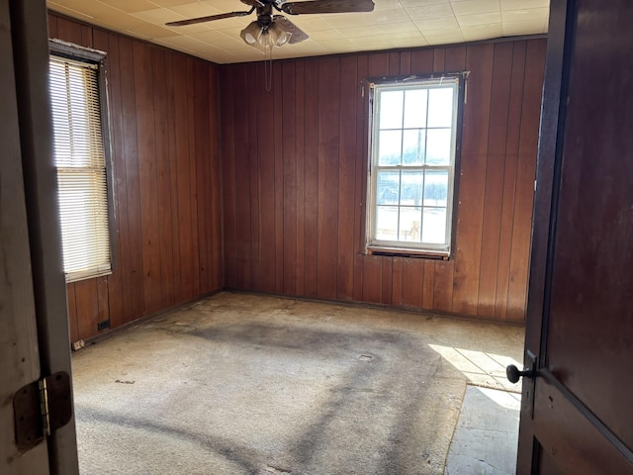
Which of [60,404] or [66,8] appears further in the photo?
[66,8]

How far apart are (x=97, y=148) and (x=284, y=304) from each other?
7.85ft

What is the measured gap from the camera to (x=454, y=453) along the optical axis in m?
2.21

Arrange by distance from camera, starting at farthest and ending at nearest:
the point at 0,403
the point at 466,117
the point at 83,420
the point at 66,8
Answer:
the point at 466,117, the point at 66,8, the point at 83,420, the point at 0,403

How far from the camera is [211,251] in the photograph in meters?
5.04

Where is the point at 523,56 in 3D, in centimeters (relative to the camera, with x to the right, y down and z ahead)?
(182, -158, 381)

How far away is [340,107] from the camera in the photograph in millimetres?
4469

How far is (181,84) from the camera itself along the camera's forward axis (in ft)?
14.4

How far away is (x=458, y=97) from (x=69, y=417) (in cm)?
406

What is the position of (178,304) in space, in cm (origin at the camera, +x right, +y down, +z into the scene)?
(-145, 70, 458)

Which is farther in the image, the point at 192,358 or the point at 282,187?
the point at 282,187

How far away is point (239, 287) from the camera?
17.2 feet

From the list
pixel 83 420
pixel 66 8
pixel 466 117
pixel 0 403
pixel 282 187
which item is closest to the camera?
pixel 0 403

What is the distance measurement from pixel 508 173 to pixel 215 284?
11.1 feet

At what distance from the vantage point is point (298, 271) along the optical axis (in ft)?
16.2

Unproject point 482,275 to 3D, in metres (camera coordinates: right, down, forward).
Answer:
(1.61, 0.37, 4.22)

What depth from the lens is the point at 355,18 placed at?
3344 mm

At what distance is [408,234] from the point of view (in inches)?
176

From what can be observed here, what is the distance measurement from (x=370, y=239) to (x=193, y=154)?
2.09 metres

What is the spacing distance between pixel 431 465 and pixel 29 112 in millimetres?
2187

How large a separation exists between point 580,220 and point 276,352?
2.86 meters

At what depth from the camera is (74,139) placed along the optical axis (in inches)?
133
